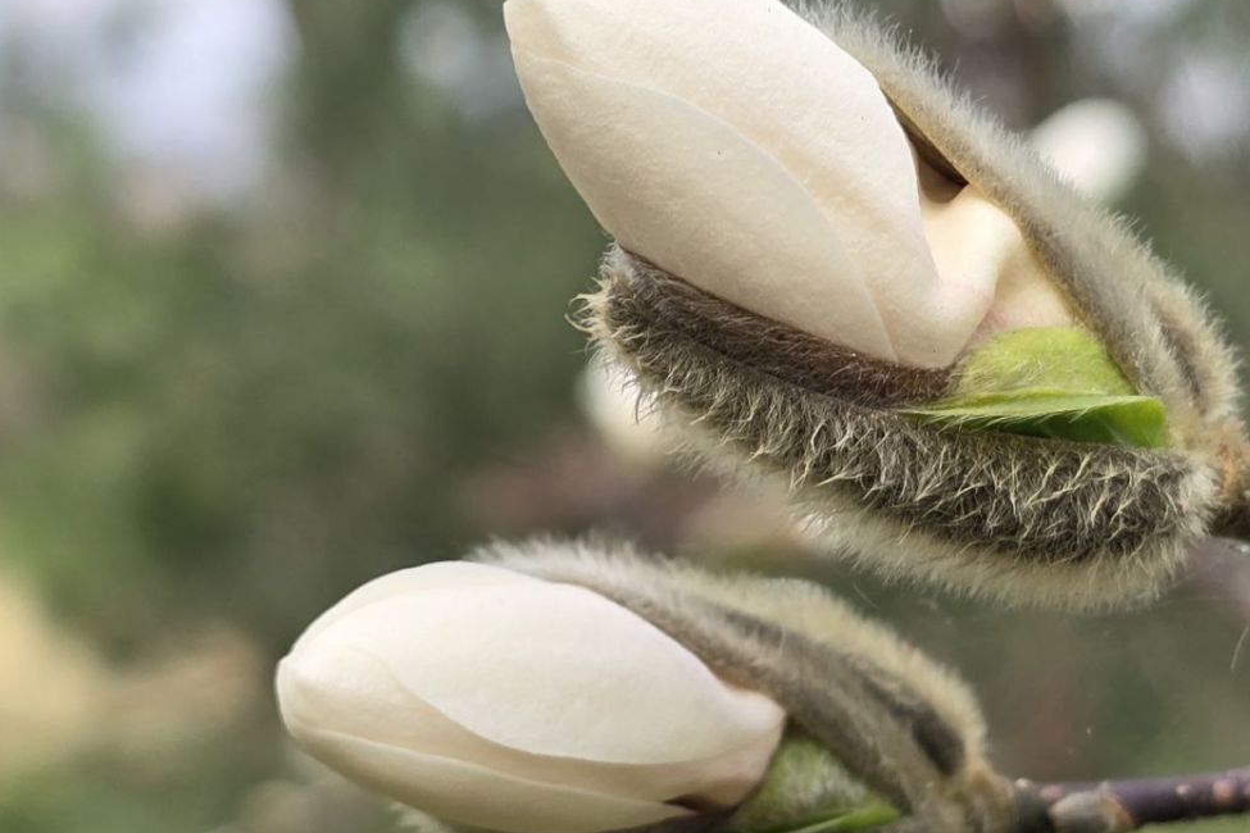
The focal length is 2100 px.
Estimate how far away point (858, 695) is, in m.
0.13
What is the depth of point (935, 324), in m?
0.11
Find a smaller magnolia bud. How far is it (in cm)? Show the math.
Pixel: (518, 706)
Edges: (282, 664), (772, 752)
Apparent span = sqrt((772 - 282)^2 + (752 - 664)^2) = 498 px
Real span ≈ 2.7 cm
Depth = focal length * real span / apparent span = 2100 * 2.7 / 498 = 11.4 cm
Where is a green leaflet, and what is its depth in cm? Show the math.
Pixel: (1050, 392)
Edges: (905, 410), (1164, 408)
Apparent span = sqrt((1164 - 905)^2 + (410 - 408)^2) = 259 px
Real span ≈ 1.4 cm
Depth = focal length * real span / apparent span = 2100 * 1.4 / 259 = 11.4 cm
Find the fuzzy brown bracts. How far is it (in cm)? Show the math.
Pixel: (930, 465)
Edges: (603, 277), (1226, 479)
Apparent span = sqrt((1226 - 603)^2 + (479 - 277)^2) = 655 px
Real span ≈ 3.5 cm
Depth = focal length * real span / apparent span = 2100 * 3.5 / 655 = 11.2 cm
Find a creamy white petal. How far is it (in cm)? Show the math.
Pixel: (428, 732)
Edges: (276, 686), (748, 792)
Apparent span = sqrt((748 - 276)^2 + (792 - 686)^2) = 484 px
Real span ≈ 2.6 cm
Depth = focal length * real span / apparent span = 2100 * 2.6 / 484 = 11.3 cm
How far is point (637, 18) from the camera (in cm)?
10.5
